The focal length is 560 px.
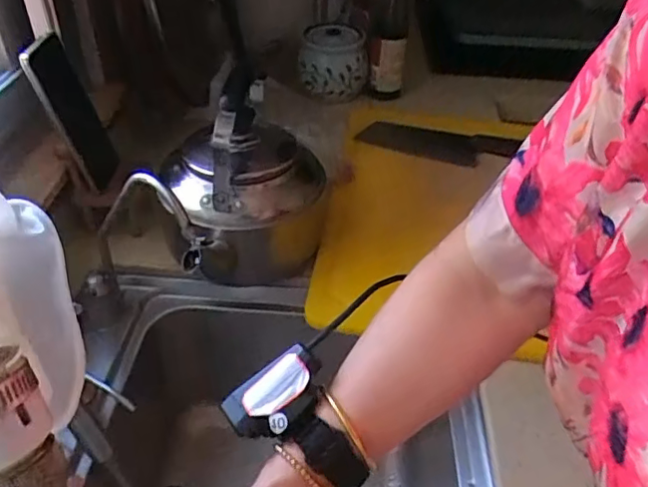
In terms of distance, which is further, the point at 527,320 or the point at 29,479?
the point at 527,320

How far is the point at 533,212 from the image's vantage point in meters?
0.307

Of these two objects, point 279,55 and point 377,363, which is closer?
point 377,363

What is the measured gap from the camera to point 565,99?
0.304 m

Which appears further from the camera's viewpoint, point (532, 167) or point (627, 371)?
point (532, 167)

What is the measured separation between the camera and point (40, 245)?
0.257 m

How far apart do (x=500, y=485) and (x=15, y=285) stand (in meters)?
0.405

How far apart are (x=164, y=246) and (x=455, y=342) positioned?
414mm

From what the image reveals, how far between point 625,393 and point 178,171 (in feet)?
1.657

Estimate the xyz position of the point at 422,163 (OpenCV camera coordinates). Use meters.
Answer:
(0.145, -0.119, 0.831)

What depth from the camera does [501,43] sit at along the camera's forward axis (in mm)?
1064

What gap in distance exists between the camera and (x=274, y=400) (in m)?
0.359

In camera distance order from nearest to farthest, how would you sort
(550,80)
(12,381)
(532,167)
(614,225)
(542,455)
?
(12,381) < (614,225) < (532,167) < (542,455) < (550,80)

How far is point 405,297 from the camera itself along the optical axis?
14.45 inches

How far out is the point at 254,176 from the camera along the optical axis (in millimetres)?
556

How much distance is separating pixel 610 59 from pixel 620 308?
0.386ft

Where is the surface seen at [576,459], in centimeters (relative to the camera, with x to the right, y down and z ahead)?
(21.9, 18.7, 48.7)

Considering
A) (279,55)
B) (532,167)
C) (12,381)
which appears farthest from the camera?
(279,55)

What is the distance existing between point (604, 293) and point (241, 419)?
227 mm

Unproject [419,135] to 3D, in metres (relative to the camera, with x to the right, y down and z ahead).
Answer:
(0.151, -0.171, 0.890)

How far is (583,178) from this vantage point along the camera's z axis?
28.0 centimetres

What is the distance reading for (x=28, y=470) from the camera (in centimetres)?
16.0

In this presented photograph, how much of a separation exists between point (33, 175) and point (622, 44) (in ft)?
1.856
